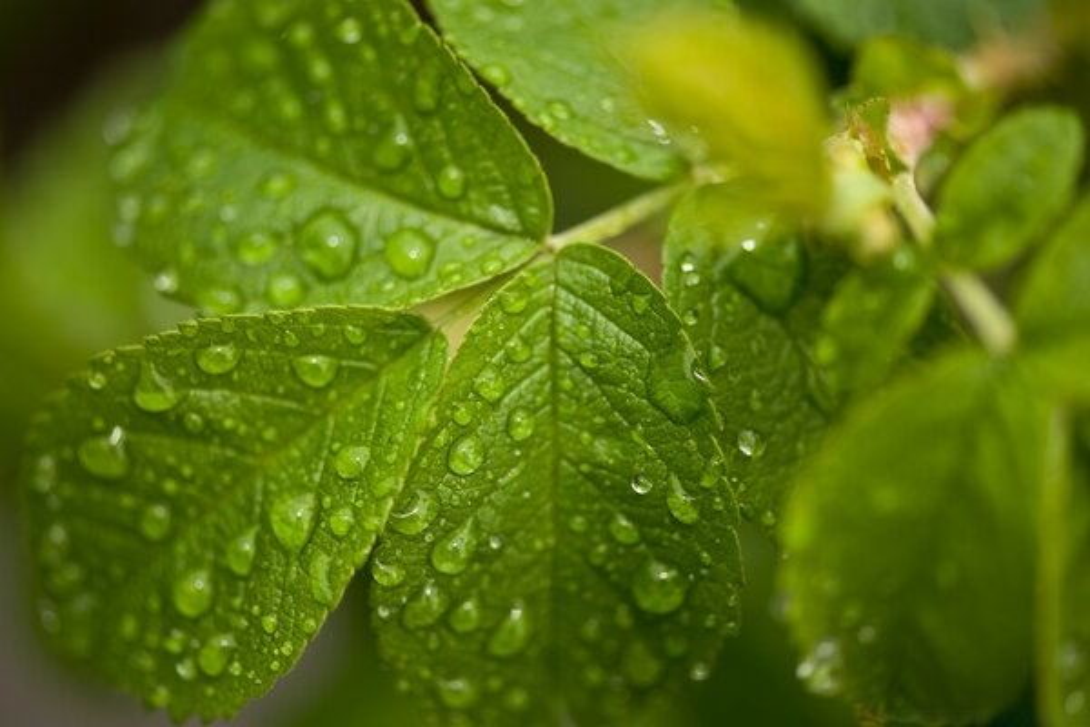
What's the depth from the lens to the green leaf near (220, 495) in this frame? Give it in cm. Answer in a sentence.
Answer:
The green leaf near (220, 495) appears at a camera distance of 12.2 cm.
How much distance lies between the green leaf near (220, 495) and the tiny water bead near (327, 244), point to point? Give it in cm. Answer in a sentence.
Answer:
The segment joining the green leaf near (220, 495) and the tiny water bead near (327, 244) has a length of 1.8 cm.
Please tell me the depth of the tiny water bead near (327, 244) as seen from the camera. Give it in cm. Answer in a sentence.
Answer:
The depth of the tiny water bead near (327, 244) is 12.9 cm.
